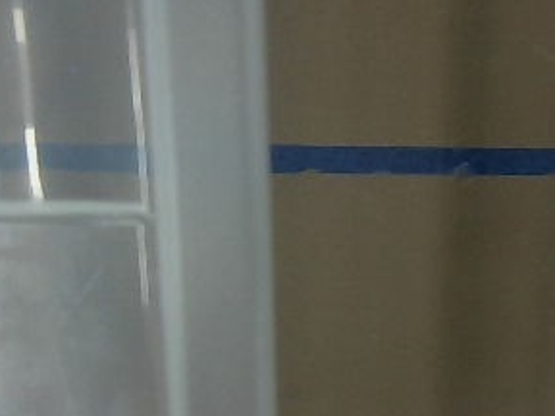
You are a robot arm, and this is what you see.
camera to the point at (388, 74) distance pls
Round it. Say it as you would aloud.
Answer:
thirty centimetres
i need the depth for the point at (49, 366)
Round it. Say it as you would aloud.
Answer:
thirty-three centimetres
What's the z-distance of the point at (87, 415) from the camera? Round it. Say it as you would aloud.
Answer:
thirty-four centimetres
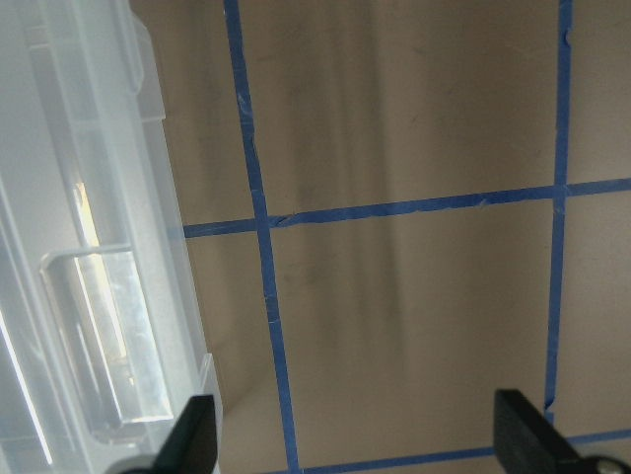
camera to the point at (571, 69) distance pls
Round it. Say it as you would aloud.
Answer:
thirty-four centimetres
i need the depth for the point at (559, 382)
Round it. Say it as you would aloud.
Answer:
forty-one centimetres
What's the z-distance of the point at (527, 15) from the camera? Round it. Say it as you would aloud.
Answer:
thirty-three centimetres
